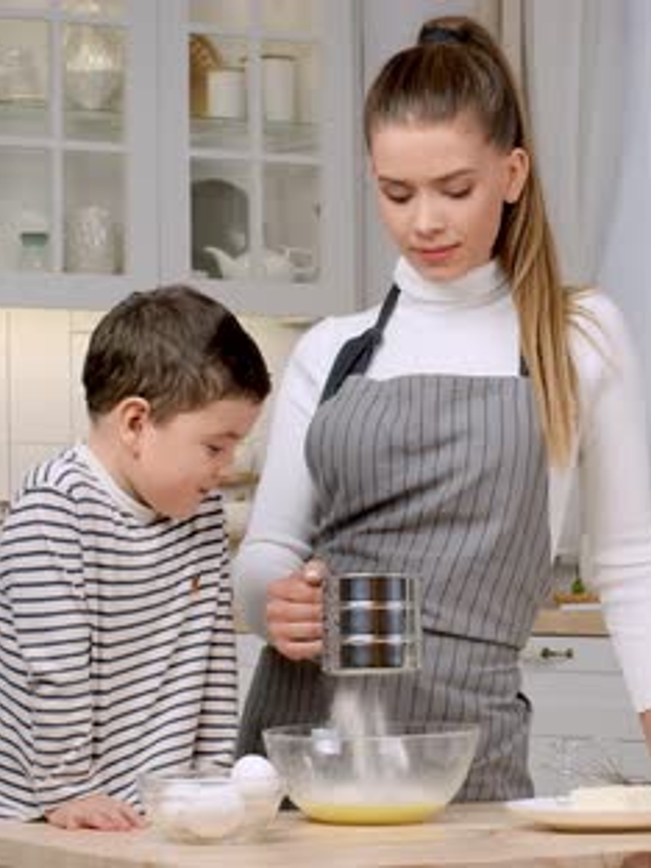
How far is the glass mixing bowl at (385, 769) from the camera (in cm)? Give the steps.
Endpoints: (265, 749), (478, 748)
Actual size ≈ 16.3 cm
Size in the image = √((478 − 265)² + (749 − 748)²) = 213 px
Focal length ≈ 2680 px
Distance from the camera = focal length × actual size / size in the image = 2680 × 16.3 / 213 = 205.1 cm
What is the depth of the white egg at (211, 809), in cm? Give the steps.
Endpoints: (178, 812), (243, 812)
Actual size ≈ 4.6 cm
Size in the image = 243 − 178 = 65 px
Distance from the camera = focal length × actual size / size in the image = 2680 × 4.6 / 65 = 189.7 cm
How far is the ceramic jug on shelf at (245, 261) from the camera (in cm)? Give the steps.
Endpoints: (214, 262), (296, 265)
Actual size ≈ 15.7 cm
Size in the image = √((296 − 214)² + (265 − 262)²) = 82 px
Distance from the camera = focal length × actual size / size in the image = 2680 × 15.7 / 82 = 513.1 cm
